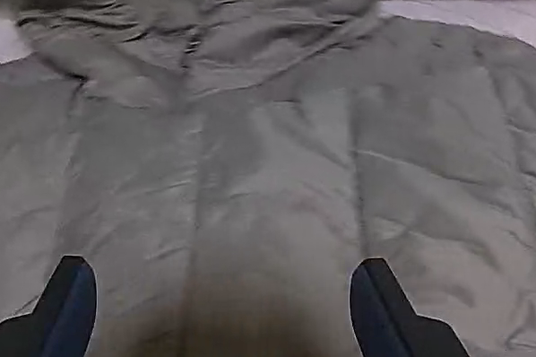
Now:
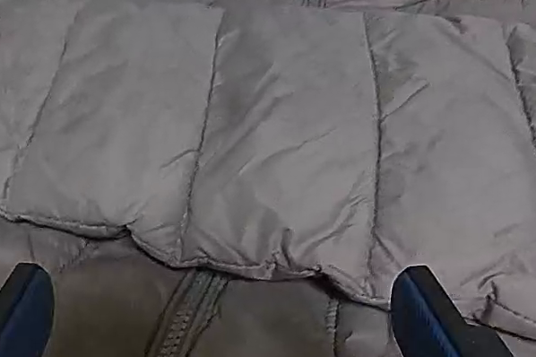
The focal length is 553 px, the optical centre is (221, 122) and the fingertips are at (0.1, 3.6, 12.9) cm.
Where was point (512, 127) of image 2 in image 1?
[334, 231]
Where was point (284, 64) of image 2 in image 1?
[111, 199]
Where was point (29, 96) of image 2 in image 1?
out of view
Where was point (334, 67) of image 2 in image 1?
[156, 195]
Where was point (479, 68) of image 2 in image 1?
[309, 162]
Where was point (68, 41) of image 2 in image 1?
out of view
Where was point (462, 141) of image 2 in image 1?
[272, 261]
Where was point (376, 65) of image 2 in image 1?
[199, 183]
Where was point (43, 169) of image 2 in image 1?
out of view
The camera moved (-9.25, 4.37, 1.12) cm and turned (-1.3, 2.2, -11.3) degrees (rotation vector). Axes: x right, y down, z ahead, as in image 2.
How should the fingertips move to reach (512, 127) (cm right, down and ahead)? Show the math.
Same point in image 1: (334, 231)
Lens distortion: too large to triangulate
Estimated depth ≈ 20.7 cm
Right of the camera ≈ 12.1 cm
Down from the camera ≈ 0.2 cm
From the fingertips = (right, down, depth) - fingertips = (12.1, 0.2, 20.7) - (0.1, 3.6, 12.9) = (12.0, -3.4, 7.8) cm
If I closed now, would that point be between the fingertips? no
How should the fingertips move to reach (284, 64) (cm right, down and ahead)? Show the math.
Same point in image 1: (111, 199)
Lens distortion: small
Without the rotation = (111, 199) rotated by (1.3, -2.2, 11.3) degrees = (77, 162)
Disparity in x = 77 - 284 = -207 px
Pixels from centre = 77 - 221 = -144 px
Depth = (focal length * move right - pixels from centre * move ahead) / disparity = (553 * (-9.25) - (-144) * 1.12) / (-207) = (-5115.25 - (-161.28)) / (-207) = -4953.97 / (-207) = 23.9 cm
Right of the camera = (x - centre x) * depth / focal length = (284 - 221) * 23.9 / 553 = 2.7 cm
Down from the camera = (y - centre y) * depth / focal length = (64 - 122) * 23.9 / 553 = -2.5 cm
From the fingertips = (right, down, depth) - fingertips = (2.7, -2.5, 23.9) - (0.1, 3.6, 12.9) = (2.6, -6.1, 11.0) cm
If I closed now, would that point be between the fingertips? no
